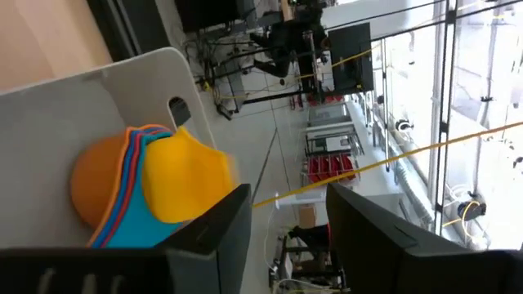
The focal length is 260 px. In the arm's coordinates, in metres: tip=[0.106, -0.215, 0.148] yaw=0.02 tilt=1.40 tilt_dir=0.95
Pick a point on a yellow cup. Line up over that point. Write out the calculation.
Yellow cup: pixel (184, 176)
Going straight down, the gripper lands at: (6, 221)
Error right in the picture ≈ 0.039 m
Error up in the picture ≈ 0.035 m
Picture right, in the arm's axes = (cos(yaw), sin(yaw)) = (cos(0.02), sin(0.02)) = (1.000, 0.020)
Picture up, in the arm's axes = (-sin(yaw), cos(yaw)) = (-0.020, 1.000)
Move = error right * picture right + error up * picture up = 0.039 * (1.000, 0.020) + 0.035 * (-0.020, 1.000) = (0.038, 0.036) m
New position = tip + move = (0.106, -0.215) + (0.038, 0.036) = (0.144, -0.179) m
Length of the move = sqrt(0.038^2 + 0.036^2) = 0.052 m
Lined up before the move (within 0.02 m)? 0.052 >= 0.02, so no
